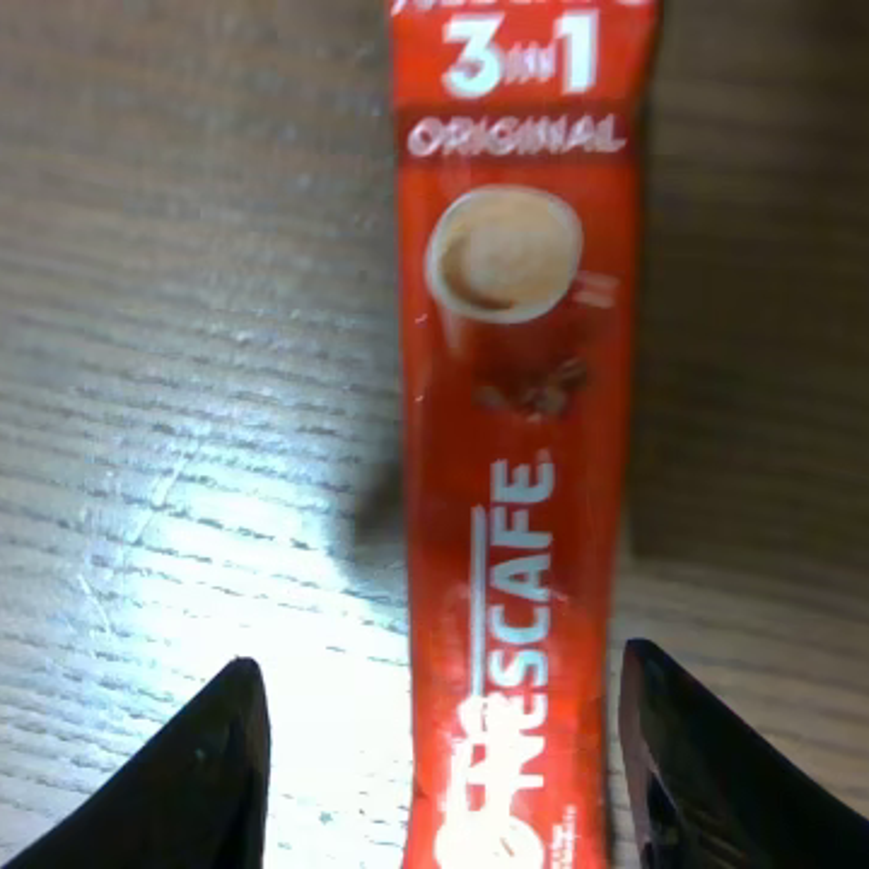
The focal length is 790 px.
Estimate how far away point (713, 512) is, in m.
0.111
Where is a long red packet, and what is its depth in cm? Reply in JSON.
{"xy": [520, 71], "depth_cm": 9.2}
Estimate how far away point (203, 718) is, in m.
0.077
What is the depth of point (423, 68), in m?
0.094
